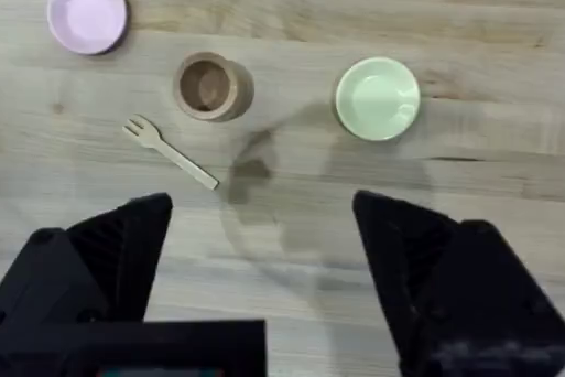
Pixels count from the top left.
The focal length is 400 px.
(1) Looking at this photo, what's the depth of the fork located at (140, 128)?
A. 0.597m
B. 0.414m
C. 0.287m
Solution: B.
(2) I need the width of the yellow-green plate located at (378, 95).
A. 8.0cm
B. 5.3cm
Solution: A.
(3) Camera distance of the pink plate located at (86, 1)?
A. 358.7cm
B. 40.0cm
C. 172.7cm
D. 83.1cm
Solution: B.
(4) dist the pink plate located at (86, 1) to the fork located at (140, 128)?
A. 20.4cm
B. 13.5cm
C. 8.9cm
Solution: B.
